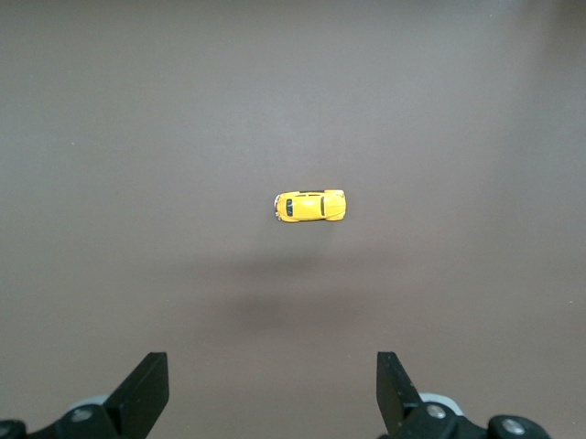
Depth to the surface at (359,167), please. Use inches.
22.0 in
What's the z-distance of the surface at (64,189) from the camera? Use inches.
21.6 in
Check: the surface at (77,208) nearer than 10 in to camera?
no
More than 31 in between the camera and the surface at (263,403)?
no
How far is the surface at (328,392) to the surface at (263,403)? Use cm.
11.2 cm
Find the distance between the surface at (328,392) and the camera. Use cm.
59.9 cm
